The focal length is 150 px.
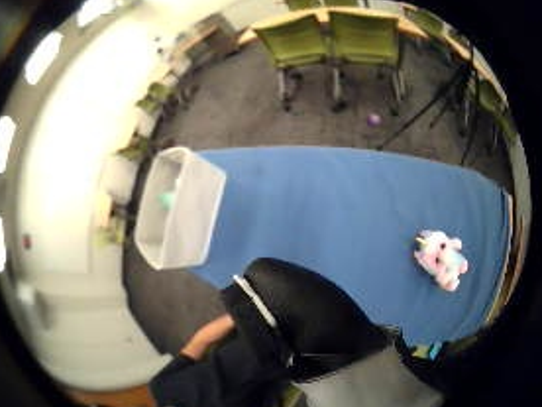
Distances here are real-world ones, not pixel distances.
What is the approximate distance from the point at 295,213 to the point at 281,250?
98 millimetres

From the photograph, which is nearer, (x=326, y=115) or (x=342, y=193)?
(x=342, y=193)

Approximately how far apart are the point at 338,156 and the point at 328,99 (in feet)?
3.52

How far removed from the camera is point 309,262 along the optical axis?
0.36 meters

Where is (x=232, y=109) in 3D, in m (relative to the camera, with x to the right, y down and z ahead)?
(-0.389, -1.044, 1.446)

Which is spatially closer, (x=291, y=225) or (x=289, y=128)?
(x=291, y=225)

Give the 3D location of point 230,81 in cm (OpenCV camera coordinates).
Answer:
(-46.5, -161.5, 157.5)

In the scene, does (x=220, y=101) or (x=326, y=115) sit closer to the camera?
(x=326, y=115)

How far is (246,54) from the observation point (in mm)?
1627

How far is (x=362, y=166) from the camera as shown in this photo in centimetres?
35.1

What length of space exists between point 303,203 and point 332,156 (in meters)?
0.14

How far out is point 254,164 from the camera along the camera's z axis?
447 mm

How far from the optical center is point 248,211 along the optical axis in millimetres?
424

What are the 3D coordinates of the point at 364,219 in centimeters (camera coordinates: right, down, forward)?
(22.0, 4.1, 34.0)

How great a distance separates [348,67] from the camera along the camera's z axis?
104.5cm

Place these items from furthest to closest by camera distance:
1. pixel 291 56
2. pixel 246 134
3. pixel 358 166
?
pixel 246 134, pixel 291 56, pixel 358 166

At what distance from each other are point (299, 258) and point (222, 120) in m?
1.62

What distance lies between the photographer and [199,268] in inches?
17.53

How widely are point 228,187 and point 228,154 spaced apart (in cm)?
12.3

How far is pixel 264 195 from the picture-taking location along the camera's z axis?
419mm

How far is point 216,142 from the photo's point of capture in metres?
1.43

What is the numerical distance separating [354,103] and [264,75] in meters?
1.08

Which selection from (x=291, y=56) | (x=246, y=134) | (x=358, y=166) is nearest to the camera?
(x=358, y=166)
